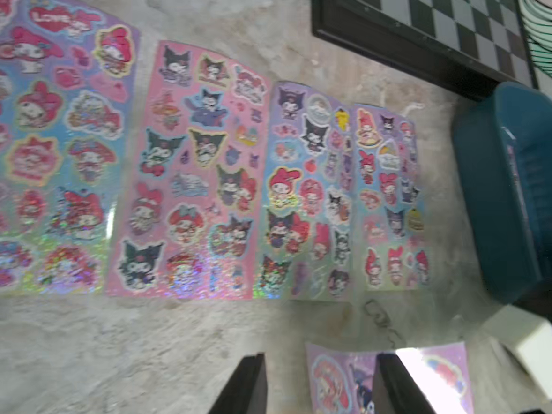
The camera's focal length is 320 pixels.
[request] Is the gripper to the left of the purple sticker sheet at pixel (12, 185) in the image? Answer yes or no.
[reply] no
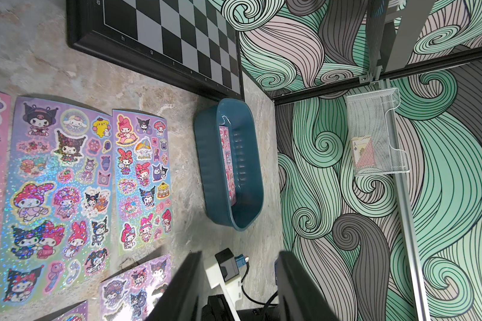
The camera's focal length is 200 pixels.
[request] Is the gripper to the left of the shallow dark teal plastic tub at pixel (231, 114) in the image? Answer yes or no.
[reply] no
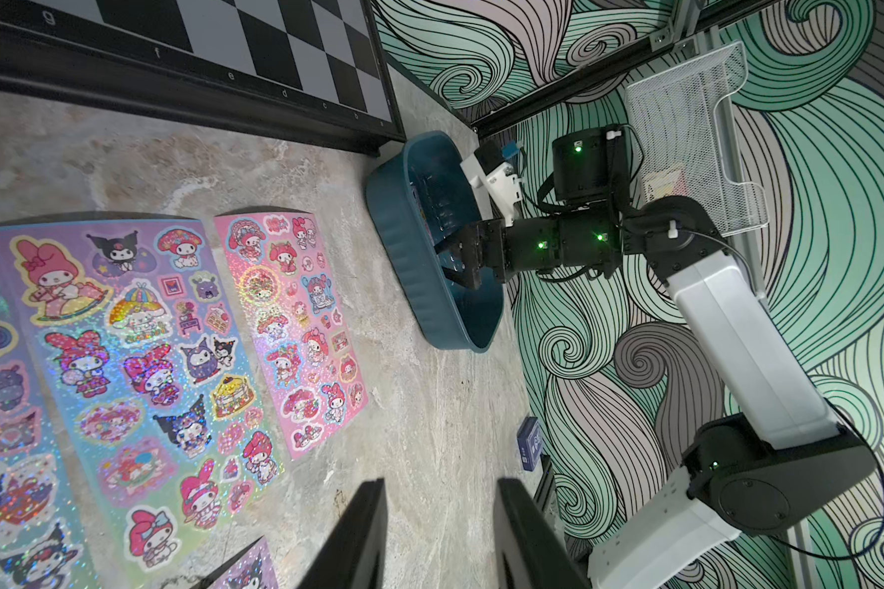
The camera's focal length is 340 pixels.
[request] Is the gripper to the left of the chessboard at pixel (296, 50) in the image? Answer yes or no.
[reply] no
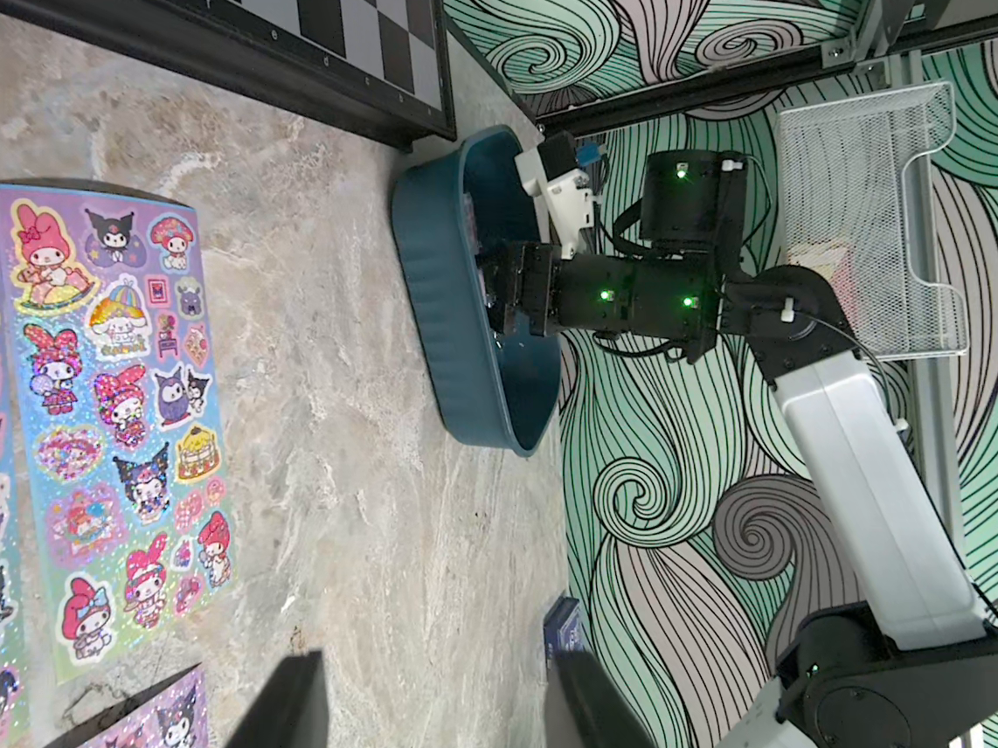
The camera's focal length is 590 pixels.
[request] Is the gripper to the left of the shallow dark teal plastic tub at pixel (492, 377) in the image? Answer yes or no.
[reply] yes
